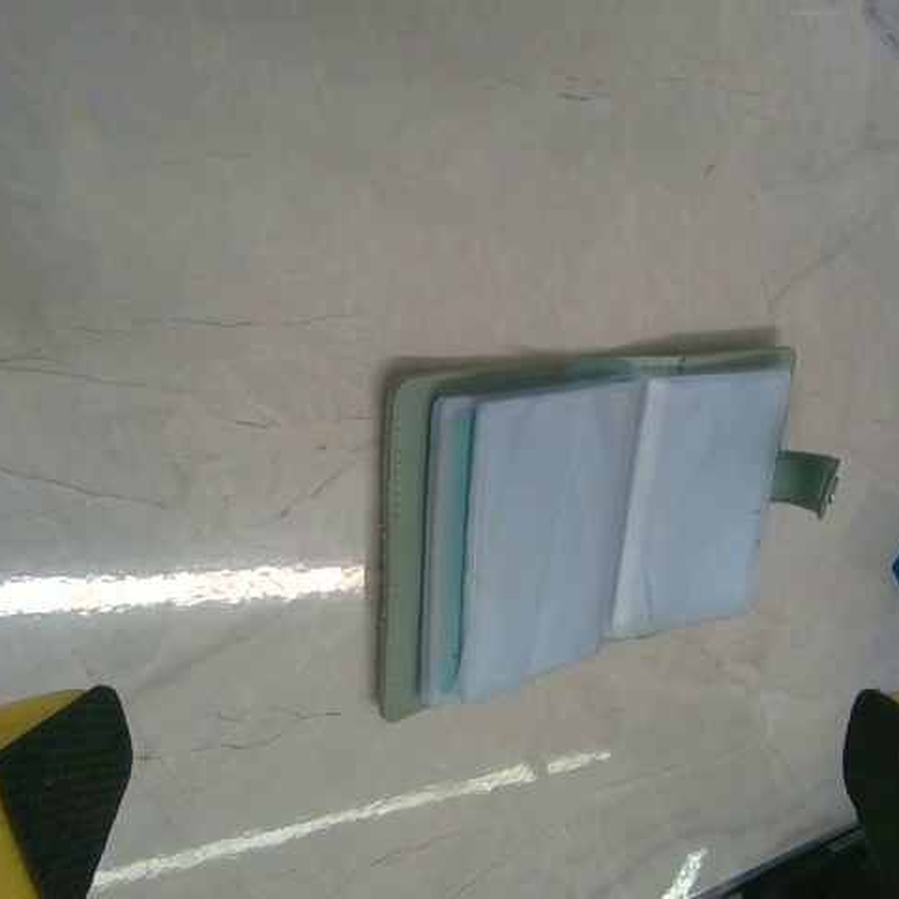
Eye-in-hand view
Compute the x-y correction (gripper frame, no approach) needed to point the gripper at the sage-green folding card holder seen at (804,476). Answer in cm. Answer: 11.7 centimeters to the right; 5.2 centimeters down.
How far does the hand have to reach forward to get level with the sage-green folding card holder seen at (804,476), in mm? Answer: 166 millimeters.
